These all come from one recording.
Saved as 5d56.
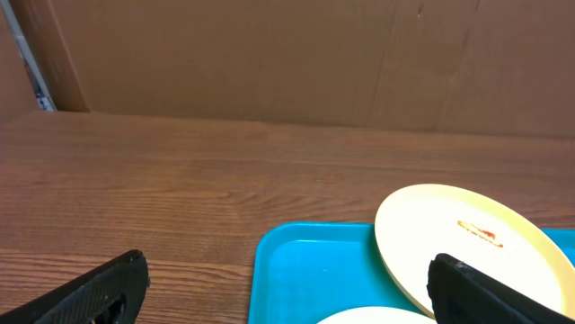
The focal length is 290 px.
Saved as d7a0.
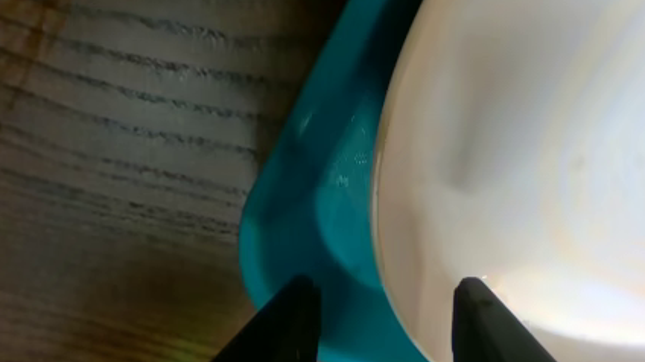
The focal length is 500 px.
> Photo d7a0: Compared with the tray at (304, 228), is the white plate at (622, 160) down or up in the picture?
Up
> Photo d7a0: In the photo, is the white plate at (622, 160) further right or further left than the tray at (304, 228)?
Right
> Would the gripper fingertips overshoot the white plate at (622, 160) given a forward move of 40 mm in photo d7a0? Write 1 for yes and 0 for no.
1
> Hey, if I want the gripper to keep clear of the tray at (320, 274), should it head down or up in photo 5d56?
Up
